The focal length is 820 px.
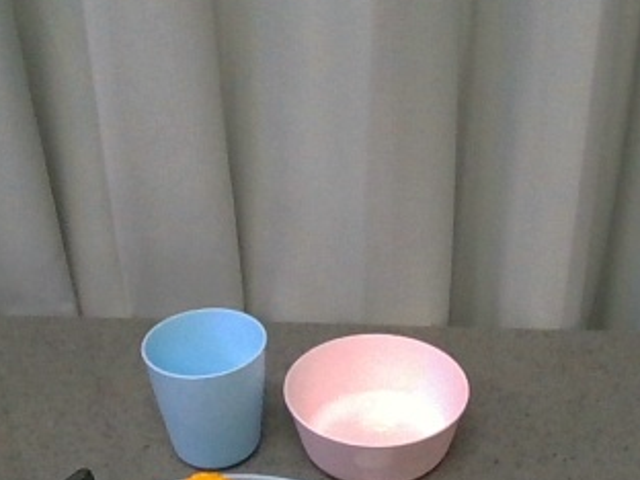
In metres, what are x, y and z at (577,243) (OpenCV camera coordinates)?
(0.202, 0.003, 0.635)

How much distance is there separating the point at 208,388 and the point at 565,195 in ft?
1.02

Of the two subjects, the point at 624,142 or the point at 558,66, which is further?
the point at 624,142

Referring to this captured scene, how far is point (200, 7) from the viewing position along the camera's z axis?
56.7cm

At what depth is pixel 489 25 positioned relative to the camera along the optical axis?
23.06 inches

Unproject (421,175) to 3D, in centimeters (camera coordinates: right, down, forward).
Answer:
(7.6, -4.7, 61.4)

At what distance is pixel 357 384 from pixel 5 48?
338 mm

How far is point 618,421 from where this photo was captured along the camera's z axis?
0.55 m

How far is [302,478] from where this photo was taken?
504 millimetres

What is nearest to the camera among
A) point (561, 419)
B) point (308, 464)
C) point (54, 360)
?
point (308, 464)

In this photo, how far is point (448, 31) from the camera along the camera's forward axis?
574mm

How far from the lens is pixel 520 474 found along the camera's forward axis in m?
0.50

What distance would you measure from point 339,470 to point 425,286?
211 millimetres

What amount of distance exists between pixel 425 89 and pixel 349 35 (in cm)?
6.7

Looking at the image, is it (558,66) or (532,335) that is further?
(532,335)

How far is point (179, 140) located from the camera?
603 mm

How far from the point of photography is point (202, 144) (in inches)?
23.86

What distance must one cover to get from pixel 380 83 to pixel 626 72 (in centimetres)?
18.6

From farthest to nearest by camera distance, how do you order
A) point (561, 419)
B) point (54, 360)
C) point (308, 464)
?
point (54, 360)
point (561, 419)
point (308, 464)

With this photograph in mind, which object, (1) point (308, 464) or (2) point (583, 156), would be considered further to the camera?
(2) point (583, 156)

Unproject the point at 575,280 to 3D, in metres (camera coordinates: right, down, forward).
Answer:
(0.207, 0.033, 0.653)

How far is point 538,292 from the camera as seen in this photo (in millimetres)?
658

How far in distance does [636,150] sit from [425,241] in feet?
0.58
